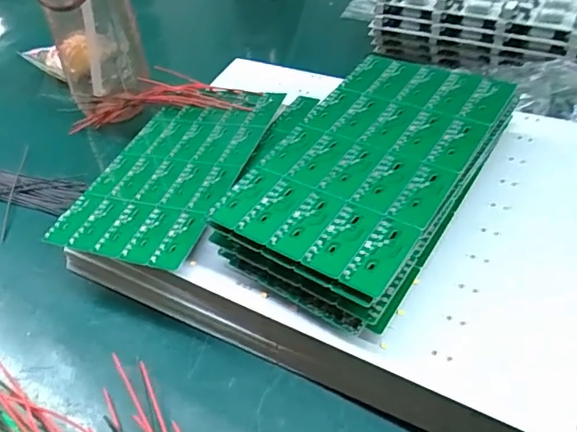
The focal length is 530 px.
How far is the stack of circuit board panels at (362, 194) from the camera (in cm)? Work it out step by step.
Edges: (469, 72), (321, 320)
Physical span ≈ 17.3 cm
Apparent span = √((469 − 321)² + (320 − 72)²) = 289 px
Depth = focal length × physical span ÷ apparent span = 530 × 17.3 ÷ 289 = 31.7 cm
